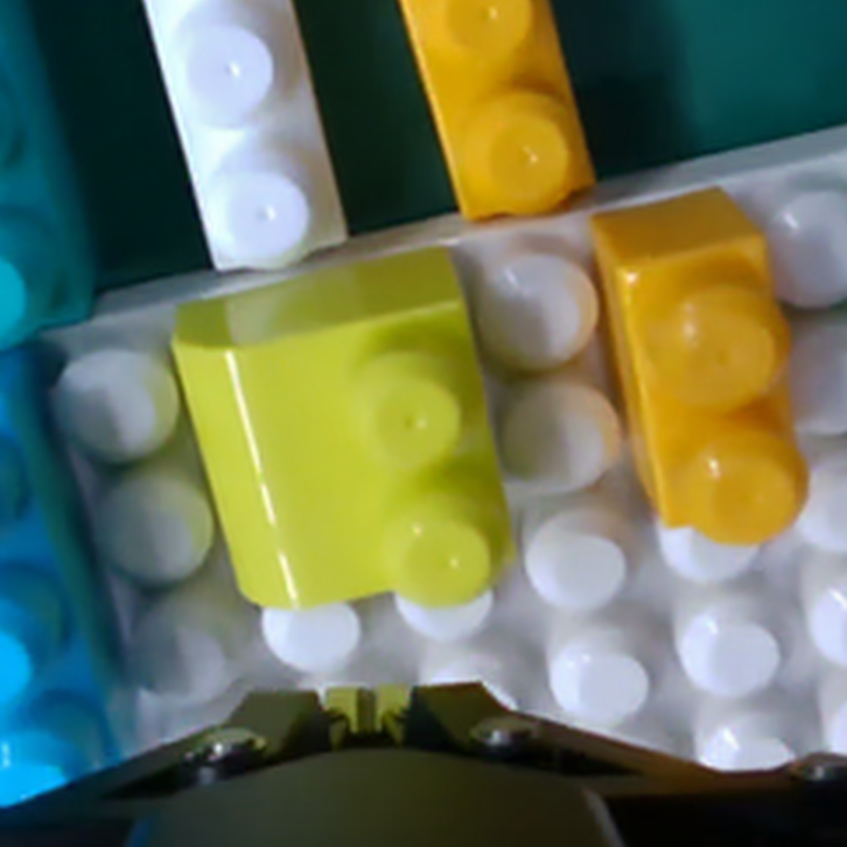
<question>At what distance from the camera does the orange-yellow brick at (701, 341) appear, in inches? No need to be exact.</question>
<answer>12 in</answer>
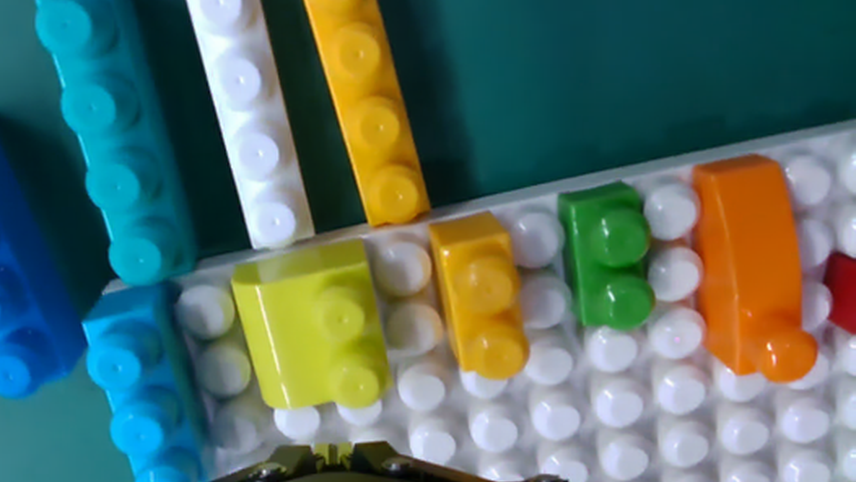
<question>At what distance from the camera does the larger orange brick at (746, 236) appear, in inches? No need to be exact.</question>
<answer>13 in</answer>
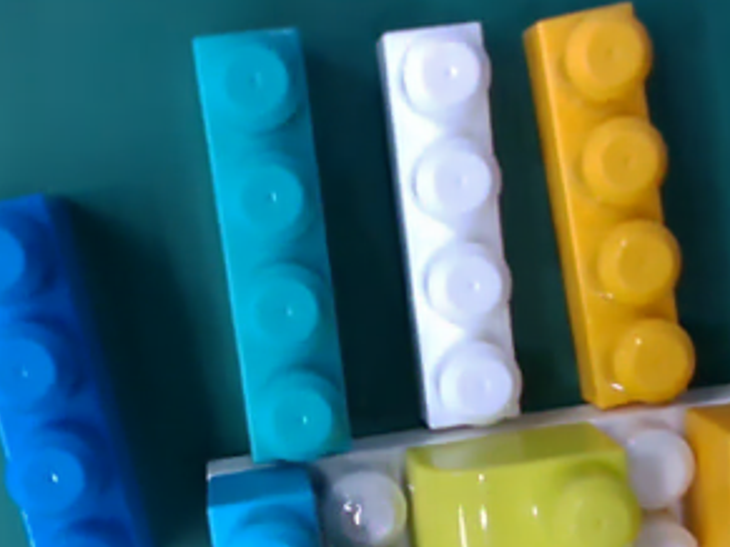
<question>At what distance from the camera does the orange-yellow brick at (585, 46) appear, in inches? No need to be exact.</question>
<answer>13 in</answer>
